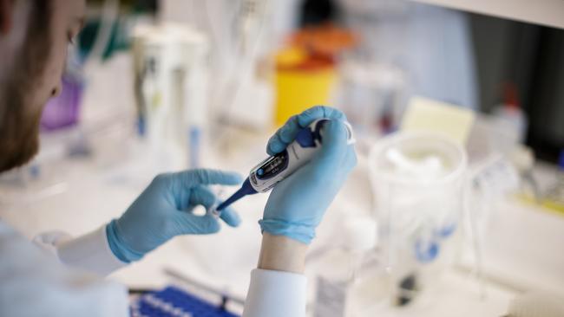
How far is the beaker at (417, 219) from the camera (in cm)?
125.6
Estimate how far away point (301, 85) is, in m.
1.971
